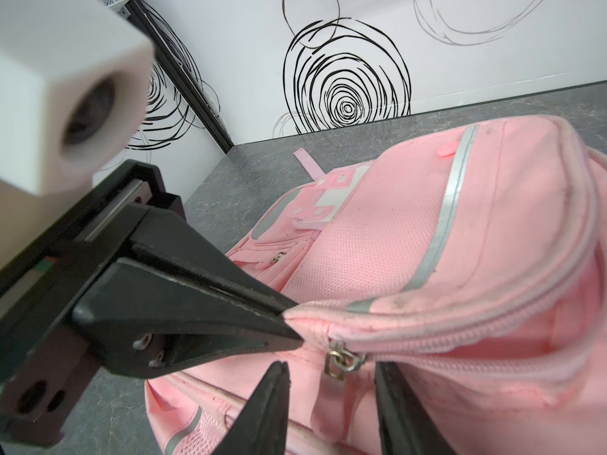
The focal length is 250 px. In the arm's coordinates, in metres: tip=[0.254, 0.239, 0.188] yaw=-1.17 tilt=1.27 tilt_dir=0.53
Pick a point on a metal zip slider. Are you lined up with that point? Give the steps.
Metal zip slider: pixel (343, 360)
Spot straight below the gripper: (333, 375)
Error right in the picture ≈ 0.004 m
Error up in the picture ≈ 0.004 m
Picture right, in the arm's axes = (cos(yaw), sin(yaw)) = (cos(-1.17), sin(-1.17)) = (0.390, -0.921)
Picture up, in the arm's axes = (-sin(yaw), cos(yaw)) = (0.921, 0.390)
Move = error right × picture right + error up × picture up = 0.004 × (0.390, -0.921) + 0.004 × (0.921, 0.390) = (0.005, -0.002) m
Goal = tip + move = (0.254, 0.239) + (0.005, -0.002) = (0.259, 0.237) m
Distance to move = √(0.005² + (-0.002)²) = 0.005 m
Lined up (within 0.02 m)? 0.005 < 0.02, so yes
